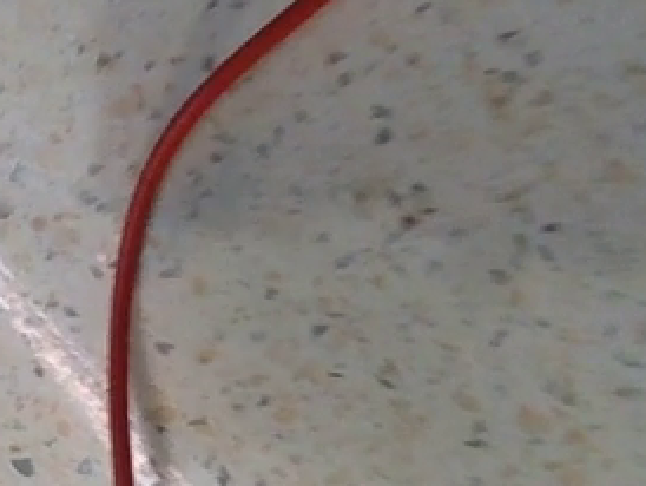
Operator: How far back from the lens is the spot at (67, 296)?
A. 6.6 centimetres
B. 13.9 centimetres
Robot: B
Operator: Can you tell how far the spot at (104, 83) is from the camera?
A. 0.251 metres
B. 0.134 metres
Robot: B
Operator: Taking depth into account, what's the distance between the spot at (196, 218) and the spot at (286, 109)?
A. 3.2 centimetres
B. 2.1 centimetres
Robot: B
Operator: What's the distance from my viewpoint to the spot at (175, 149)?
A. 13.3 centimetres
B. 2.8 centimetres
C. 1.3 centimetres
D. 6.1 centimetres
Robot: A
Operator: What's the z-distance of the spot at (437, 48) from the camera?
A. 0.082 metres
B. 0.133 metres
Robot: B
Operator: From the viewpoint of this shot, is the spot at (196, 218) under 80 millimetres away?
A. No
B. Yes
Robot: A
